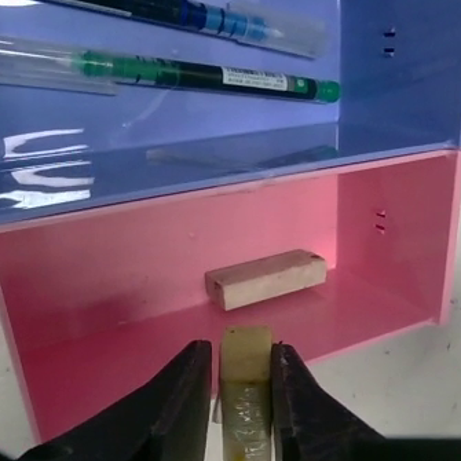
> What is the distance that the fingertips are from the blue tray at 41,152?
~111 mm
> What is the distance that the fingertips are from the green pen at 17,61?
~128 mm
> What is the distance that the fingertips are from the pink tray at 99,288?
~100 mm
